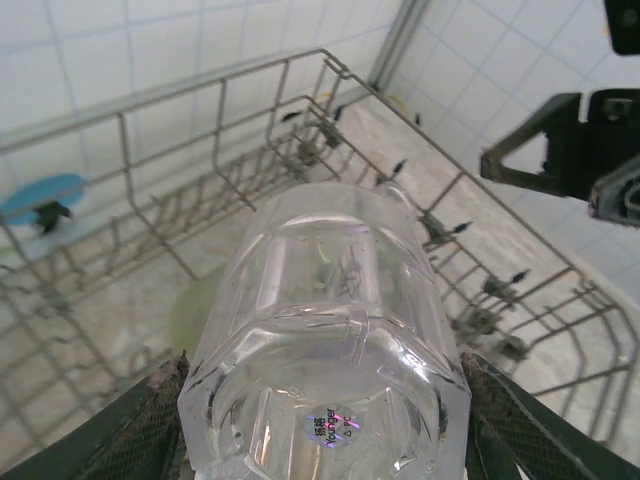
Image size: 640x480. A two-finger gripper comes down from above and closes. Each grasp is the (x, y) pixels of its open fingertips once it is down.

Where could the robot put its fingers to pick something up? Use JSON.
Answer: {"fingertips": [[508, 370], [511, 327]]}

